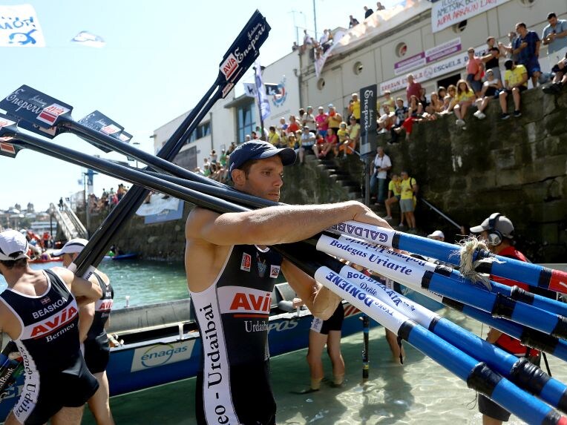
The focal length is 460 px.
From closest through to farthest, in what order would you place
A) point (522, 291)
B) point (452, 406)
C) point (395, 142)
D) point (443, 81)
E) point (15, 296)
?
1. point (522, 291)
2. point (15, 296)
3. point (452, 406)
4. point (395, 142)
5. point (443, 81)

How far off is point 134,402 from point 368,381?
317 cm

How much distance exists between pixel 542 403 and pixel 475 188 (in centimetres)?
1120

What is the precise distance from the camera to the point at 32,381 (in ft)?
10.2

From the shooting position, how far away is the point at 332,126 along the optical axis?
50.5 feet

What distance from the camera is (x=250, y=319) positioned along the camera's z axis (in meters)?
2.20

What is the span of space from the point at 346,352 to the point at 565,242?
18.3ft

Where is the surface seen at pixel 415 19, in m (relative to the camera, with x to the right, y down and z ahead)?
(5.02, -7.36, 17.56)

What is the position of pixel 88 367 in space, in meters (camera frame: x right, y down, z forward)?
(-1.93, 1.54, 4.49)

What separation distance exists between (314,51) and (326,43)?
953 mm

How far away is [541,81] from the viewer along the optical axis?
10651 millimetres

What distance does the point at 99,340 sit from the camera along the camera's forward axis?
4.67m

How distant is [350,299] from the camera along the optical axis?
162 centimetres

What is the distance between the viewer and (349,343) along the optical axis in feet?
27.3

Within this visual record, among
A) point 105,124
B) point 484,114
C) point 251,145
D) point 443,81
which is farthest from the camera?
point 443,81

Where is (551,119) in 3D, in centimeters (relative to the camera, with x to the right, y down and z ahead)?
(573, -198, 990)

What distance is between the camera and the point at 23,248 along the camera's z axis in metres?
3.29

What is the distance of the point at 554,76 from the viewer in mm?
9945

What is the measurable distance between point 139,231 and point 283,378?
2274 centimetres

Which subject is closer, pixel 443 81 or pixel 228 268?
pixel 228 268

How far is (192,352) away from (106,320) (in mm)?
1608

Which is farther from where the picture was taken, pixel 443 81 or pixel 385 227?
pixel 443 81

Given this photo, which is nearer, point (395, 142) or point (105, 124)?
point (105, 124)
